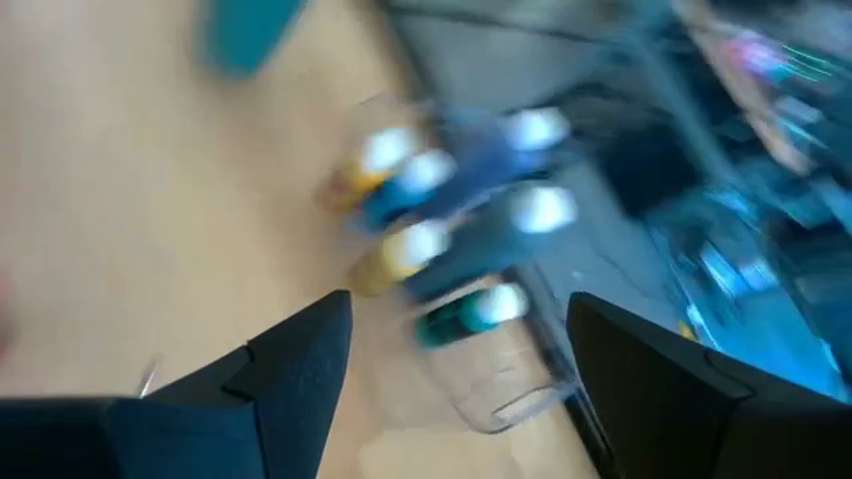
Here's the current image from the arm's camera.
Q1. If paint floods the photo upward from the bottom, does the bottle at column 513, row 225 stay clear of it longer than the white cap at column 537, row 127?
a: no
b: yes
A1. a

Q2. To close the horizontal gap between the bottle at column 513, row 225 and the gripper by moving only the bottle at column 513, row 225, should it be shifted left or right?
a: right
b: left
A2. b

